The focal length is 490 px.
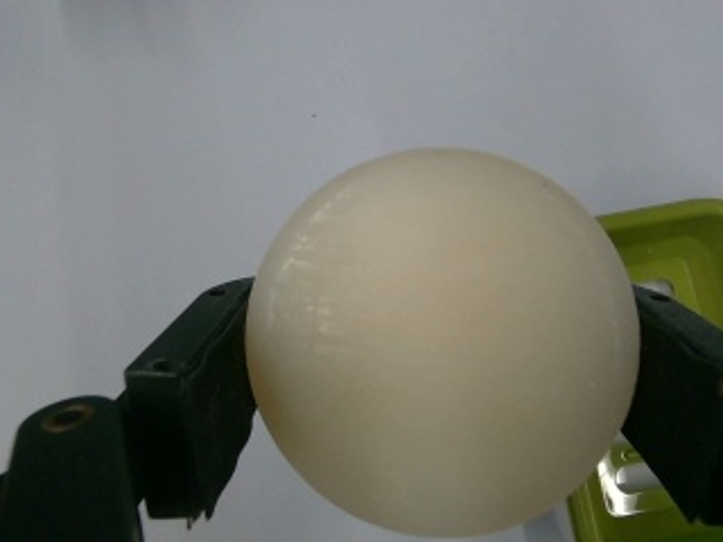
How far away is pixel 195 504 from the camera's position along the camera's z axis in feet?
0.225

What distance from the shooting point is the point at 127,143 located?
0.236 metres

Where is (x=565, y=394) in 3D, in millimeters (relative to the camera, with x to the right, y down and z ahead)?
(30, 18, 71)

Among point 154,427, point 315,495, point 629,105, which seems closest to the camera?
point 154,427

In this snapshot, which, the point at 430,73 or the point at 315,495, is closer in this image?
the point at 315,495

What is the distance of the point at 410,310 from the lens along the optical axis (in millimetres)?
71

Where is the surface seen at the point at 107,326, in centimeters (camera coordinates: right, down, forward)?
(-11.2, 2.4, 22.0)

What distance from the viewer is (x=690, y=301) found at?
0.633 feet

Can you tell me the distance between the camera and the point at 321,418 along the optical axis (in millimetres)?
75

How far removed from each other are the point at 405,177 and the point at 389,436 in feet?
0.129

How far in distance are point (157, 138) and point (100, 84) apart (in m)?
0.043

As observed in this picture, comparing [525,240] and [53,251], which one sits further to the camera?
[53,251]

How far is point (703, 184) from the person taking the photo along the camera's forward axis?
0.212 meters

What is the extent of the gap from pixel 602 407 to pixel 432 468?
0.028 meters

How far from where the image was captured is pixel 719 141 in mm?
215

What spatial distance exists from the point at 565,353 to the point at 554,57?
204mm

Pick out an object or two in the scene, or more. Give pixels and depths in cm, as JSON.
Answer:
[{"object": "green soap dish", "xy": [717, 272], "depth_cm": 18.7}, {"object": "cream soap ball", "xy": [443, 339], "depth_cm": 7.0}]

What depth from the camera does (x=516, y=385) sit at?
7.0cm
